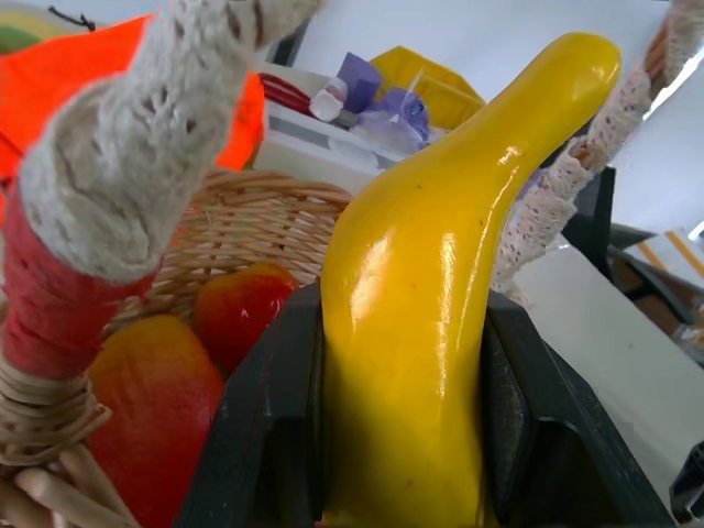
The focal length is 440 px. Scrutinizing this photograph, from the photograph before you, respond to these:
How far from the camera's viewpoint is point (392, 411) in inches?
2.58

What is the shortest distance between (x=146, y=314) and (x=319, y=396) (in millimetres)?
175

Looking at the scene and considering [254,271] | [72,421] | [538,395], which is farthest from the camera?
[254,271]

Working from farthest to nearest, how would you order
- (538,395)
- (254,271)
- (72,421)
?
(254,271)
(72,421)
(538,395)

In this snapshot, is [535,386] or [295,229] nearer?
[535,386]

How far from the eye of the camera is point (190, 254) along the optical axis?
8.62 inches

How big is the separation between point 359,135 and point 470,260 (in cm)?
46.7

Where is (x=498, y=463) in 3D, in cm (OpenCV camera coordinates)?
(2.2, 3.0, 6.6)

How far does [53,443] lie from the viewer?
93 millimetres

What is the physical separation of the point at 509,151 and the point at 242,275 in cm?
17.1

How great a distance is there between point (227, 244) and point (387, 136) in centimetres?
33.6

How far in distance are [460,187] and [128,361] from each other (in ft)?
0.49

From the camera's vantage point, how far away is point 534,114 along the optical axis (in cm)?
7.9

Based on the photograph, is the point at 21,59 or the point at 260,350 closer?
the point at 260,350

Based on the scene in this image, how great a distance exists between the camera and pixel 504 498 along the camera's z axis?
64mm

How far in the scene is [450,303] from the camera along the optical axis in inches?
2.72

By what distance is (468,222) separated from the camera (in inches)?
2.89

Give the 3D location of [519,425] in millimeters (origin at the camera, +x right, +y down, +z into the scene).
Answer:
(23, 22, 61)

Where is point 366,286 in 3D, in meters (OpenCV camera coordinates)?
(0.002, 0.003, 0.071)

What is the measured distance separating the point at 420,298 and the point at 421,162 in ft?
0.09

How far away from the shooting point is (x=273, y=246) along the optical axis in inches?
9.59

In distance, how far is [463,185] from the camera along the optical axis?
0.07 m

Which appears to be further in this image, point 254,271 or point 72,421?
point 254,271
